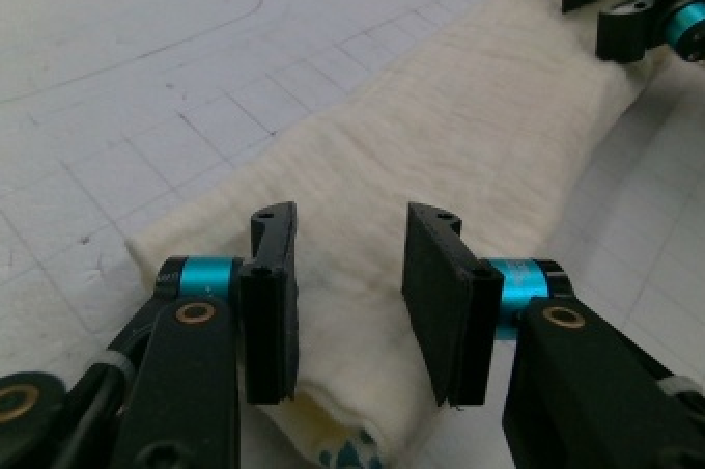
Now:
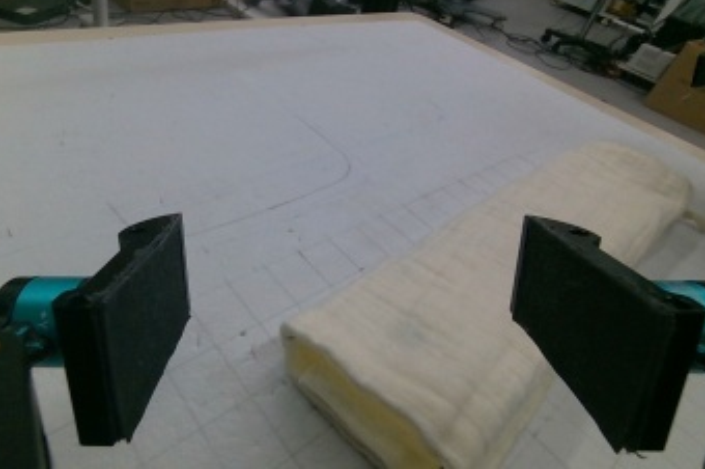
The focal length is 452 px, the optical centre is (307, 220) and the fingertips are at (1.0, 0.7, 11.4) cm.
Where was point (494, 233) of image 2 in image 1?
[455, 70]
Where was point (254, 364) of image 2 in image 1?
[100, 284]
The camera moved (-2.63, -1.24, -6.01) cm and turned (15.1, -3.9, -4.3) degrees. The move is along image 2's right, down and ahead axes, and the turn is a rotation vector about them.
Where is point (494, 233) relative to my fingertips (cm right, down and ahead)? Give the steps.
Same point in image 1: (455, 70)
Lens distortion: small
Corrected for the turn = (455, 70) rotated by (-15.1, 3.9, 4.3) degrees = (488, 204)
Shift in y = 204 - 233 = -29 px
Pixels from centre = 204 - 220 = -16 px
Depth = (focal length × move down - pixels from centre × move ahead) / shift = (452 × (-1.24) - (-16) × (-6.01)) / (-29) = (-560.48 - 96.16) / (-29) = -656.64 / (-29) = 22.6 cm
Right of the camera = (x - centre x) × depth / focal length = (494 - 307) × 22.6 / 452 = 9.3 cm
Down from the camera = (y - centre y) × depth / focal length = (233 - 220) × 22.6 / 452 = 0.7 cm
From the fingertips = (right, down, depth) - fingertips = (9.3, 0.7, 22.6) - (1.0, 0.7, 11.4) = (8.3, 0.0, 11.2) cm
Between the fingers? no
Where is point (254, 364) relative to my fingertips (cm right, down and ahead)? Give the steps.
Same point in image 1: (100, 284)
Lens distortion: small
Corrected for the turn = (100, 284) rotated by (-15.1, 3.9, 4.3) degrees = (114, 393)
Shift in x = 114 - 254 = -140 px
Pixels from centre = 114 - 307 = -193 px
Depth = (focal length × move right - pixels from centre × move ahead) / shift = (452 × (-2.63) - (-193) × (-6.01)) / (-140) = (-1188.76 - 1159.93) / (-140) = -2348.69 / (-140) = 16.8 cm
Right of the camera = (x - centre x) × depth / focal length = (254 - 307) × 16.8 / 452 = -2.0 cm
Down from the camera = (y - centre y) × depth / focal length = (364 - 220) × 16.8 / 452 = 5.4 cm
From the fingertips = (right, down, depth) - fingertips = (-2.0, 5.4, 16.8) - (1.0, 0.7, 11.4) = (-3.0, 4.7, 5.4) cm
Between the fingers? no
